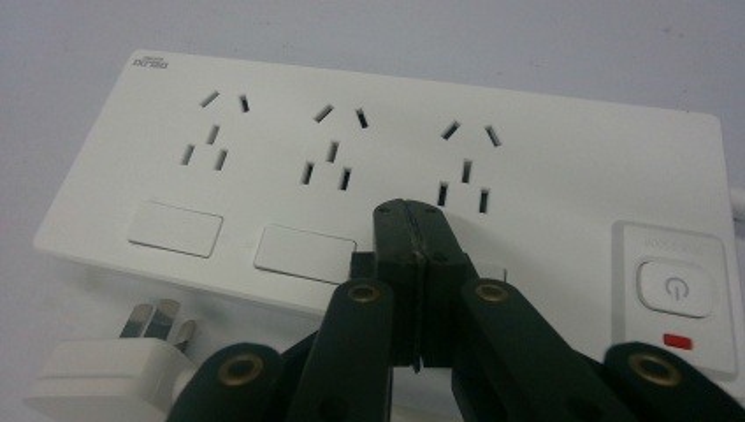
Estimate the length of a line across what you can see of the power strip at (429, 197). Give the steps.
True span ≈ 21.2 cm
Edge pixels: (91, 130), (735, 259)
Span in pixels = √((735 − 91)² + (259 − 130)²) = 657 px
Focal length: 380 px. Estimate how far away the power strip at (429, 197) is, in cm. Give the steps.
Distance = focal length × true span ÷ span in pixels = 380 × 21.2 ÷ 657 = 12.3 cm
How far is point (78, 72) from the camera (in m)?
0.183
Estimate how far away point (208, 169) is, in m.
0.130
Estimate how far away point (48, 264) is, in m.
0.149
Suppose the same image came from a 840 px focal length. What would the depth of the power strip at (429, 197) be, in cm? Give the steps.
Distance = focal length × true span ÷ span in pixels = 840 × 21.2 ÷ 657 = 27.1 cm
